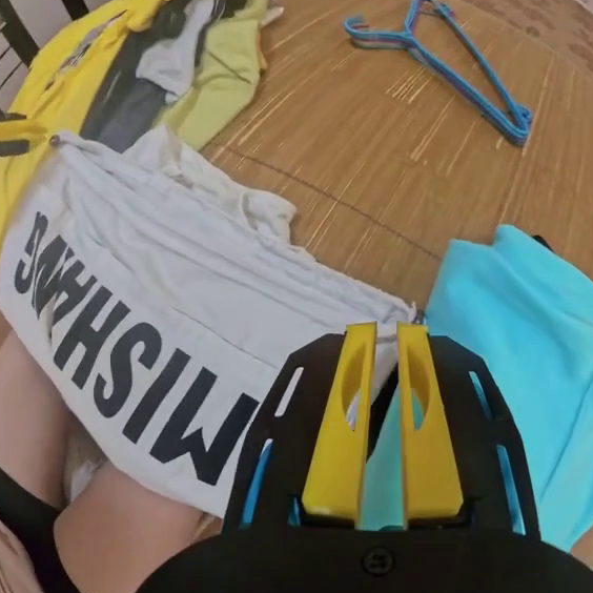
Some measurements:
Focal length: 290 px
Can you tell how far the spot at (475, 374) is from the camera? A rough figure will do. 8 centimetres.
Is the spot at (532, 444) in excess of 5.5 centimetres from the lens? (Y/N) Y.
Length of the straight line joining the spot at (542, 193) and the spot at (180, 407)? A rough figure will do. 51 centimetres.
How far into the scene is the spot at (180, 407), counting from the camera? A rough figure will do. 27 centimetres.
